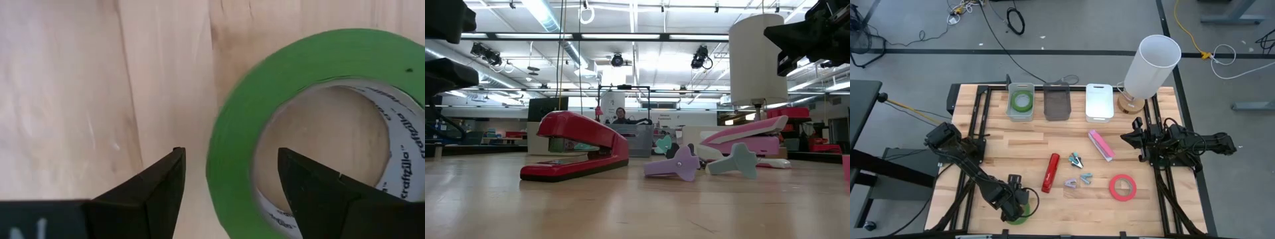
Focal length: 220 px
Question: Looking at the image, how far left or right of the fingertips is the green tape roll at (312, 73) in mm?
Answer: Right 31 mm.

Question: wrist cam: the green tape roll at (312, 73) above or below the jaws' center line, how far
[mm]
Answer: Up 44 mm.

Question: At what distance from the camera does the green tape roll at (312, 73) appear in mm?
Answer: Approximately 89 mm.

